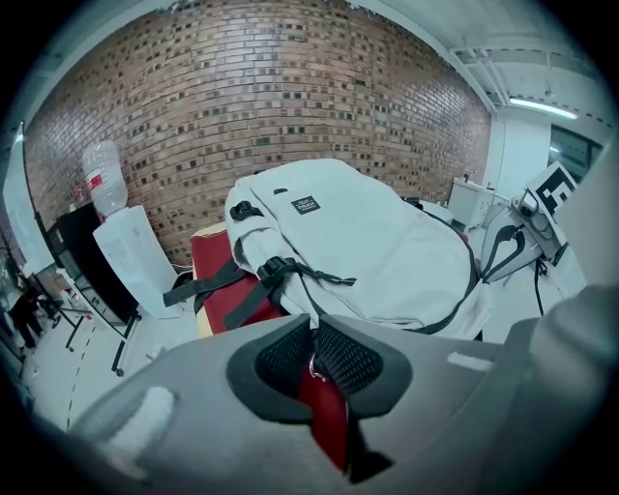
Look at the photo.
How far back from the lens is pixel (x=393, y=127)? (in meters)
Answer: 0.979 m
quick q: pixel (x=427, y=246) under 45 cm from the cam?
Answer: yep
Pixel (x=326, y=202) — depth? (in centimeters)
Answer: 25.0 cm
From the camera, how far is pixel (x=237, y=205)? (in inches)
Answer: 8.4 in
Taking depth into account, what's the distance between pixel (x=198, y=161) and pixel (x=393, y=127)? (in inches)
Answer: 60.8 in
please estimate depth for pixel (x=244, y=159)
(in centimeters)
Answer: 82.8 cm
